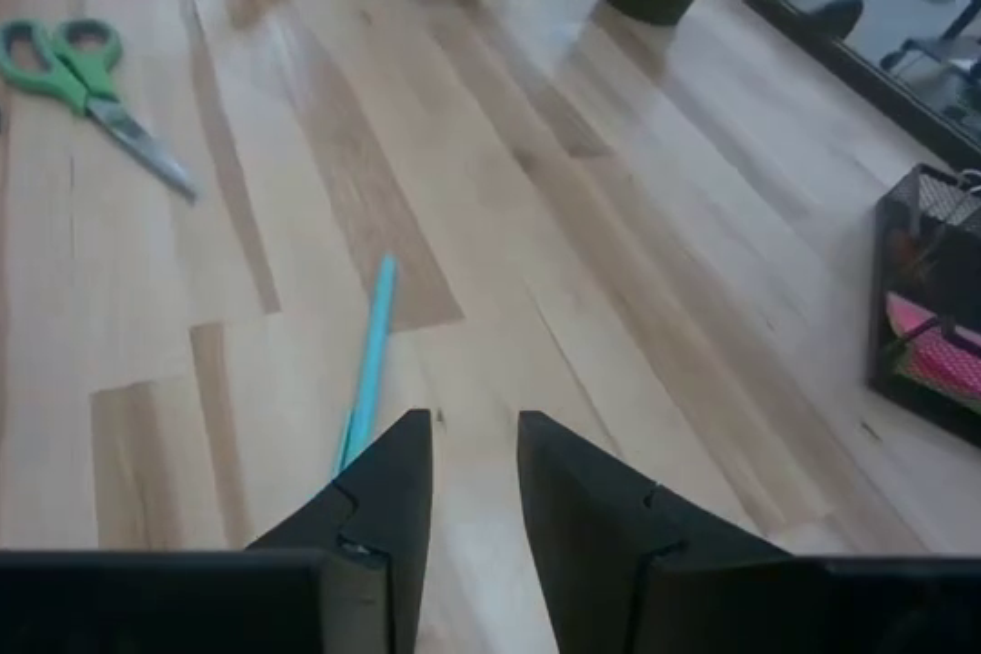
Along where the gripper points, the separation between its tips and the teal pen seen at (x=366, y=364) is 15.8 cm.
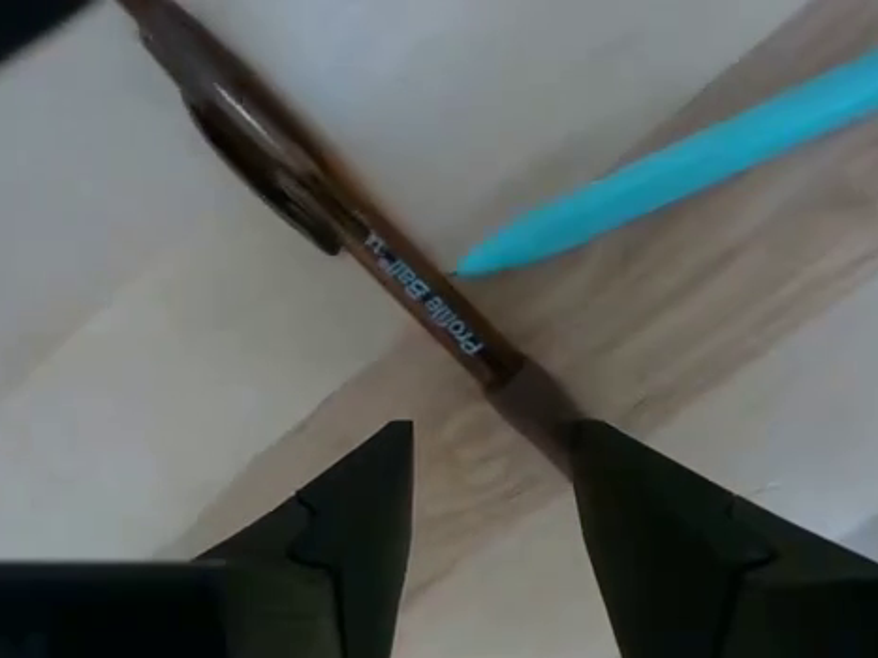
Along where the gripper points, the separation between its tips and the dark brown pen seen at (x=399, y=282) is 1.3 cm.
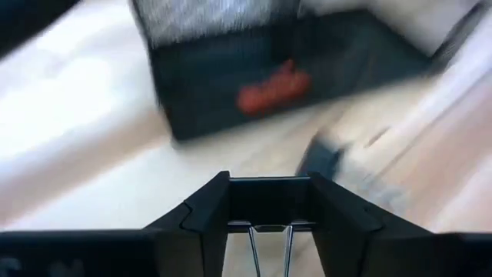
Along where the gripper points, the separation between its tips and the red eraser is 8.9 cm.
